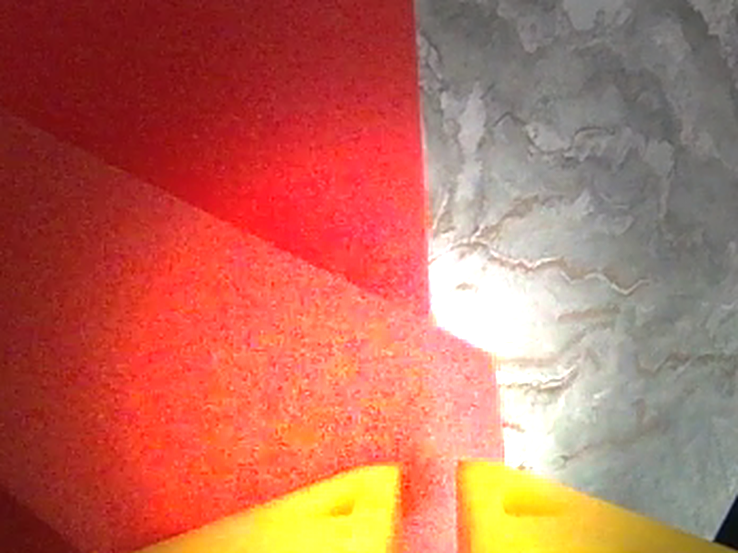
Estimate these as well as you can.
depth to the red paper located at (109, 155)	7cm
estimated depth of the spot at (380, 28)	9cm
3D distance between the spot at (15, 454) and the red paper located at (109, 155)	3cm
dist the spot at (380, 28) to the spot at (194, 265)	4cm
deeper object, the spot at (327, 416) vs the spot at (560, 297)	the spot at (560, 297)
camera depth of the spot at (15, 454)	7cm
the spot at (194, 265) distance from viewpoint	7cm
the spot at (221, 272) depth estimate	8cm
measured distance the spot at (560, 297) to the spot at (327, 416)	7cm
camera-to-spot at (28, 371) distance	7cm
